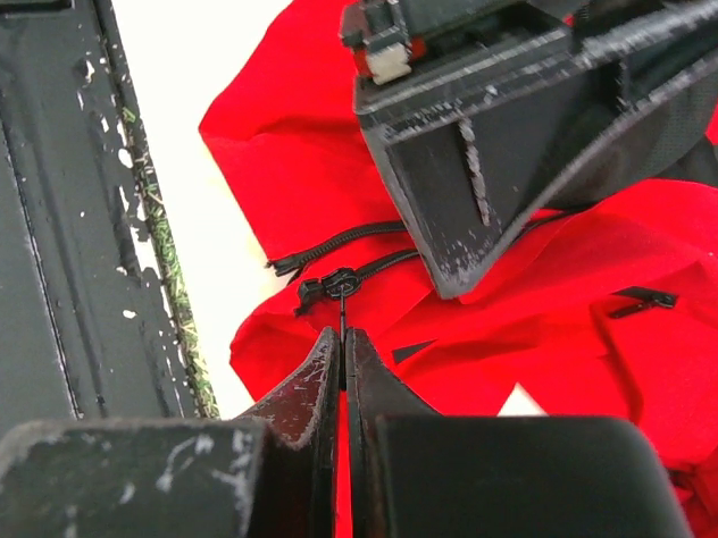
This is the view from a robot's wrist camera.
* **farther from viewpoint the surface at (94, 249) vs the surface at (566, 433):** the surface at (94, 249)
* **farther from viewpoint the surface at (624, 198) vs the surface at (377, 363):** the surface at (624, 198)
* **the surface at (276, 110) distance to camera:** 0.283 m
